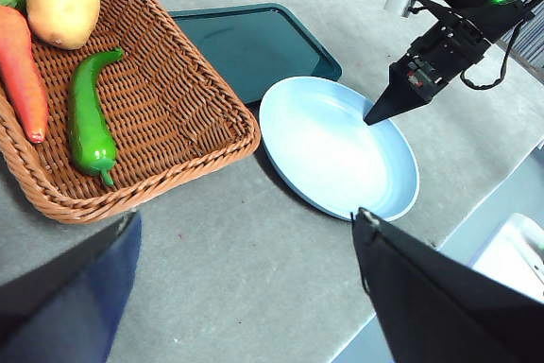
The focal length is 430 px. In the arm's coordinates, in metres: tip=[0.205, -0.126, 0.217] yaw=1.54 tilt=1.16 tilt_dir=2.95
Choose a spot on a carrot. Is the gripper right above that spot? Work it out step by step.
Carrot: pixel (9, 65)
Spot straight below the gripper: below the image
Error right in the image ≈ -0.149 m
Error up in the image ≈ 0.212 m
Image right, in the arm's axes = (cos(yaw), sin(yaw)) = (cos(1.54), sin(1.54)) = (0.031, 1.000)
Image up, in the arm's axes = (-sin(yaw), cos(yaw)) = (-1.000, 0.031)
Move = error right · image right + error up · image up = -0.149 · (0.031, 1.000) + 0.212 · (-1.000, 0.031) = (-0.217, -0.142) m
New position = tip + move = (0.205, -0.126) + (-0.217, -0.142) = (-0.012, -0.268) m
Length of the move = √((-0.217)² + (-0.142)²) = 0.259 m
Lined up (within 0.02 m)? 0.259 ≥ 0.02, so no
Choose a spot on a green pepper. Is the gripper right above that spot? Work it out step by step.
Green pepper: pixel (92, 123)
Spot straight below the gripper: below the image
Error right in the image ≈ -0.075 m
Error up in the image ≈ 0.176 m
Image right, in the arm's axes = (cos(yaw), sin(yaw)) = (cos(1.54), sin(1.54)) = (0.031, 1.000)
Image up, in the arm's axes = (-sin(yaw), cos(yaw)) = (-1.000, 0.031)
Move = error right · image right + error up · image up = -0.075 · (0.031, 1.000) + 0.176 · (-1.000, 0.031) = (-0.178, -0.070) m
New position = tip + move = (0.205, -0.126) + (-0.178, -0.070) = (0.027, -0.196) m
Length of the move = √((-0.178)² + (-0.070)²) = 0.191 m
Lined up (within 0.02 m)? 0.191 ≥ 0.02, so no
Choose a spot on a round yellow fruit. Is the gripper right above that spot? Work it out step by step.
Round yellow fruit: pixel (61, 3)
Spot straight below the gripper: below the image
Error right in the image ≈ -0.129 m
Error up in the image ≈ 0.281 m
Image right, in the arm's axes = (cos(yaw), sin(yaw)) = (cos(1.54), sin(1.54)) = (0.031, 1.000)
Image up, in the arm's axes = (-sin(yaw), cos(yaw)) = (-1.000, 0.031)
Move = error right · image right + error up · image up = -0.129 · (0.031, 1.000) + 0.281 · (-1.000, 0.031) = (-0.285, -0.120) m
New position = tip + move = (0.205, -0.126) + (-0.285, -0.120) = (-0.080, -0.246) m
Length of the move = √((-0.285)² + (-0.120)²) = 0.309 m
Lined up (within 0.02 m)? 0.309 ≥ 0.02, so no
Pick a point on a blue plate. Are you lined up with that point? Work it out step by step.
Blue plate: pixel (336, 145)
Spot straight below the gripper: below the image
Error right in the image ≈ 0.188 m
Error up in the image ≈ 0.276 m
Image right, in the arm's axes = (cos(yaw), sin(yaw)) = (cos(1.54), sin(1.54)) = (0.031, 1.000)
Image up, in the arm's axes = (-sin(yaw), cos(yaw)) = (-1.000, 0.031)
Move = error right · image right + error up · image up = 0.188 · (0.031, 1.000) + 0.276 · (-1.000, 0.031) = (-0.270, 0.197) m
New position = tip + move = (0.205, -0.126) + (-0.270, 0.197) = (-0.065, 0.071) m
Length of the move = √((-0.270)² + 0.197²) = 0.334 m
Lined up (within 0.02 m)? 0.334 ≥ 0.02, so no
